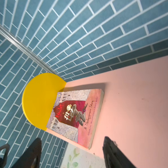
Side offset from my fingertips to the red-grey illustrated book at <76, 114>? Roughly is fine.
0.02m right
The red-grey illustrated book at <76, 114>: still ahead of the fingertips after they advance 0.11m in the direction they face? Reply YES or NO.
YES
